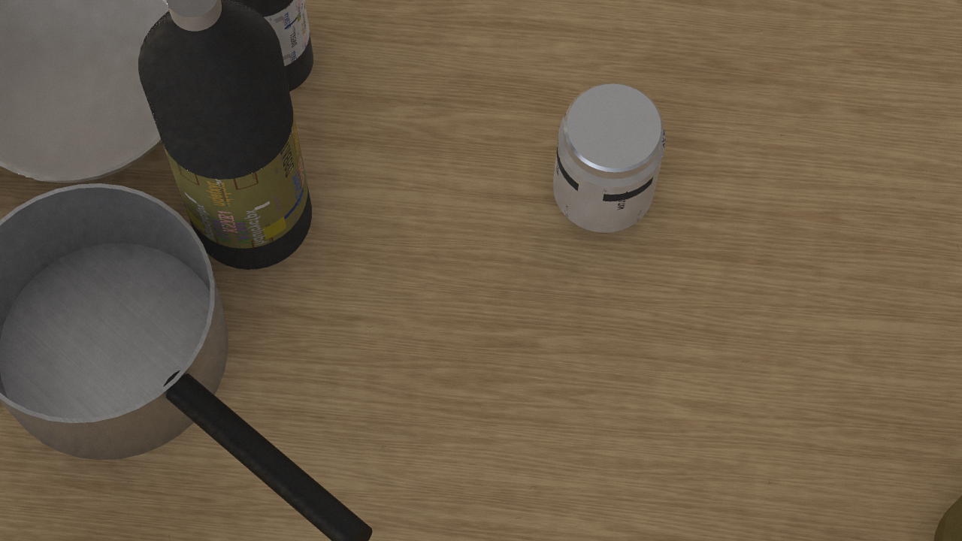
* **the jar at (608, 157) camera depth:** 4 ft
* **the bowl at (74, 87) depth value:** 4 ft
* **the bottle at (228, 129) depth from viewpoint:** 4 ft
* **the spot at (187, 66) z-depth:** 3 ft
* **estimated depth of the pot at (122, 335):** 4 ft
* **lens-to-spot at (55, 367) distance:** 4 ft
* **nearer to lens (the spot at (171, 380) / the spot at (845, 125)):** the spot at (171, 380)
